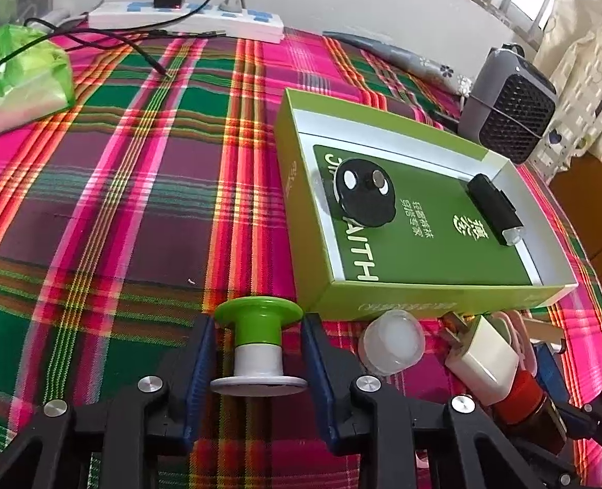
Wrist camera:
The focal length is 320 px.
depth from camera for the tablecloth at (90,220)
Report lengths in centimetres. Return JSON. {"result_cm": 13.3}
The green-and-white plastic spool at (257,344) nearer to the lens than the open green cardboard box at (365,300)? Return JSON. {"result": true}
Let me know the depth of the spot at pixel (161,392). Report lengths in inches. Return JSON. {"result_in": 2.7}
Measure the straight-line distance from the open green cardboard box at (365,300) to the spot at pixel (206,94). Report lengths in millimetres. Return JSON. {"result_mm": 196}
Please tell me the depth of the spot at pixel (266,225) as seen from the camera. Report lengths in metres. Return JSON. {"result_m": 0.165}
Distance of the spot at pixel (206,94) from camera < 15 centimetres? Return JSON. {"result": false}
